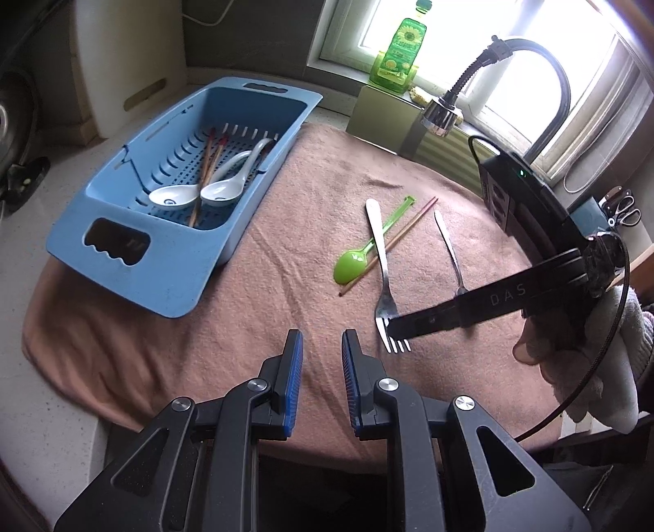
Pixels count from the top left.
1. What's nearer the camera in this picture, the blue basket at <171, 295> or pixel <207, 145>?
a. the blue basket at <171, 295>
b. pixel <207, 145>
a
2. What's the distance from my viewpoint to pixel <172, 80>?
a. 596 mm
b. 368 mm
b
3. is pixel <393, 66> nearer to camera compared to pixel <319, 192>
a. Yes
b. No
b
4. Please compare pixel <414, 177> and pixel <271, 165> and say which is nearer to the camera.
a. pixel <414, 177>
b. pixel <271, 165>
b
